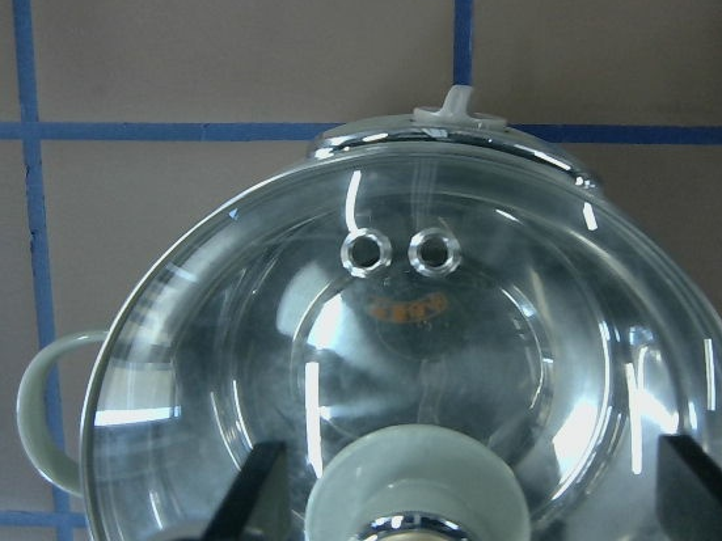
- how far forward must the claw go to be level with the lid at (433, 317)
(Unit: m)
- ~0.091 m
